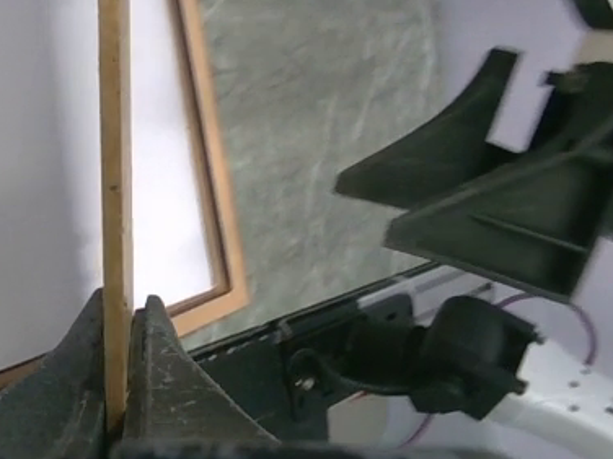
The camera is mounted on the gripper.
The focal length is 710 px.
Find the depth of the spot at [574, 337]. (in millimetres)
841

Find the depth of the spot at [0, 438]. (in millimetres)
68

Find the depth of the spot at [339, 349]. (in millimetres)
636

